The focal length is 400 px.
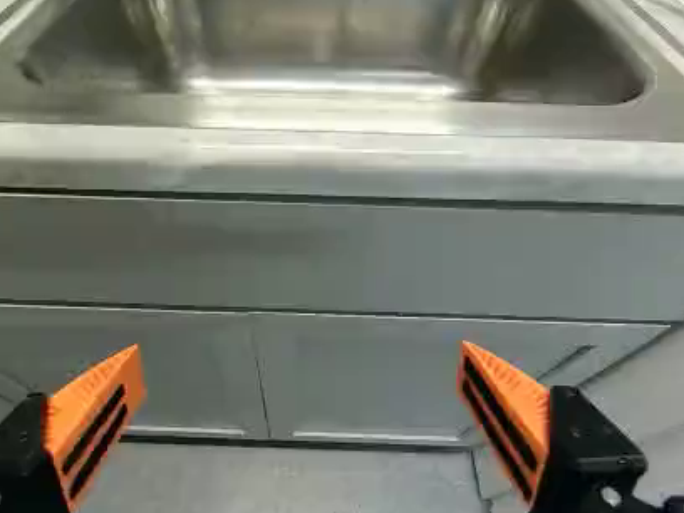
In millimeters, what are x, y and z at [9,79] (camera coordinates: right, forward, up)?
(-254, 280, 136)

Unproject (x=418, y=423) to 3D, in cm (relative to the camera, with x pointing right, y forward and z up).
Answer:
(14.3, 78.3, -32.0)

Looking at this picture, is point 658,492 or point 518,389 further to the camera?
point 658,492

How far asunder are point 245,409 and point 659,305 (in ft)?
1.99

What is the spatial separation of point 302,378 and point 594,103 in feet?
1.54

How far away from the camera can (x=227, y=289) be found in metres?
0.37

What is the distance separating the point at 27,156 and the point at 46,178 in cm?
1.7

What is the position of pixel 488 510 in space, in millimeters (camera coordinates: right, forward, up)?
(323, 919, -566)

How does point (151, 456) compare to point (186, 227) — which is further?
point (151, 456)

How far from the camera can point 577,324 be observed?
45.3cm

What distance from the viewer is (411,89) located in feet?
2.21

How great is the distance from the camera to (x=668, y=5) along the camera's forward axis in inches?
17.39

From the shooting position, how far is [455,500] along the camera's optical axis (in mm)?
921

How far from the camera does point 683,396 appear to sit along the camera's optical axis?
47.3cm

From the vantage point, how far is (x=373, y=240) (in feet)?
1.06

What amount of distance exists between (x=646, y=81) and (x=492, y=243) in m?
0.18

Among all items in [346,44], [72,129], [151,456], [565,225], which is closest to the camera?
[72,129]

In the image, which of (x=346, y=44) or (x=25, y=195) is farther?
(x=346, y=44)

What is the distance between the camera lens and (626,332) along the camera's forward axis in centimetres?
47.3

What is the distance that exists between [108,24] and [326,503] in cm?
95.3

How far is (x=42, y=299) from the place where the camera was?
37.7 centimetres

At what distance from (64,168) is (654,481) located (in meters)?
0.69

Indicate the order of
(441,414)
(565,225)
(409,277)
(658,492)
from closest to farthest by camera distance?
(565,225) < (409,277) < (658,492) < (441,414)
